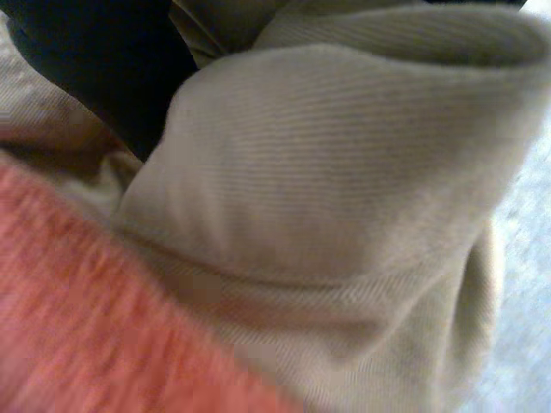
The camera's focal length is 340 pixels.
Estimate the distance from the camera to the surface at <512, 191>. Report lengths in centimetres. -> 46.4 cm
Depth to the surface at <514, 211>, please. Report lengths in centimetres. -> 45.7 cm
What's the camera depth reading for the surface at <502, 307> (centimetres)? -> 43.1 cm
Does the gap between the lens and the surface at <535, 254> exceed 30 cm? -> Yep
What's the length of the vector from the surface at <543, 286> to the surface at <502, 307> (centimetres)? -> 5.7 cm
